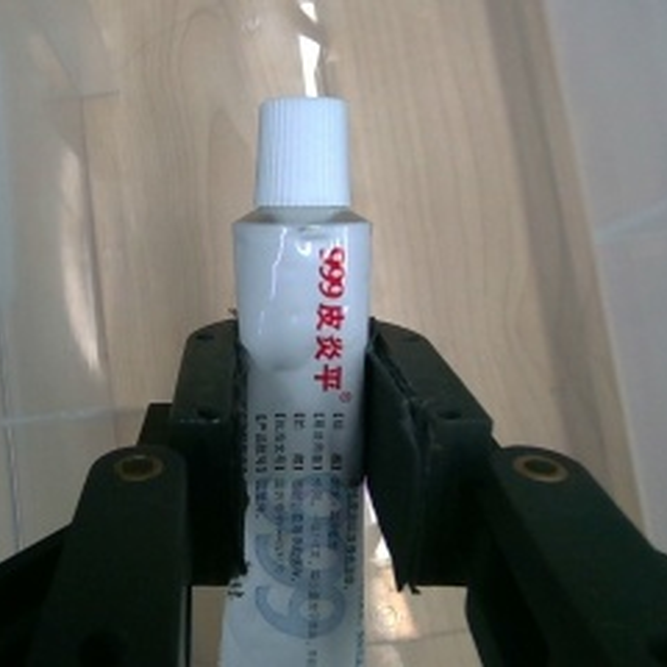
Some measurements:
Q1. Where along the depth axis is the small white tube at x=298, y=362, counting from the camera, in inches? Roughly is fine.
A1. 4

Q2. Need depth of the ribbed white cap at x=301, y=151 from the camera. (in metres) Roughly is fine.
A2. 0.09

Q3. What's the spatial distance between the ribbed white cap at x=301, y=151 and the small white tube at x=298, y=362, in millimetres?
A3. 33

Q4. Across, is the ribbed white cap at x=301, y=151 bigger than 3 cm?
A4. No

